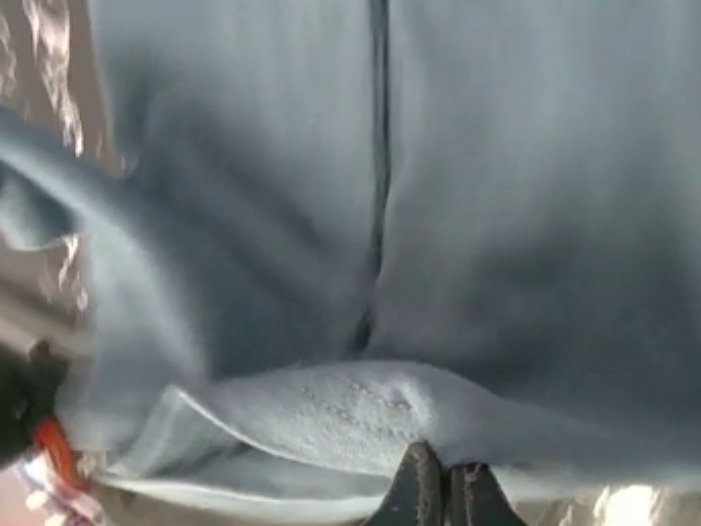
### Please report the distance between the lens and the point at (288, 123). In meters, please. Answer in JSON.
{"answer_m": 0.24}

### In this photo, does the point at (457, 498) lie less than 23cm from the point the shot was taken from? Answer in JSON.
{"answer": true}

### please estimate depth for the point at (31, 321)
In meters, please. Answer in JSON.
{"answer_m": 0.45}

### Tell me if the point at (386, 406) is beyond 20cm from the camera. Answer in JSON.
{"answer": false}

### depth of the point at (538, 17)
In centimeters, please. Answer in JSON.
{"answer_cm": 18}

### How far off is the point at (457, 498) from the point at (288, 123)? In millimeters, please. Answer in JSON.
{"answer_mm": 154}

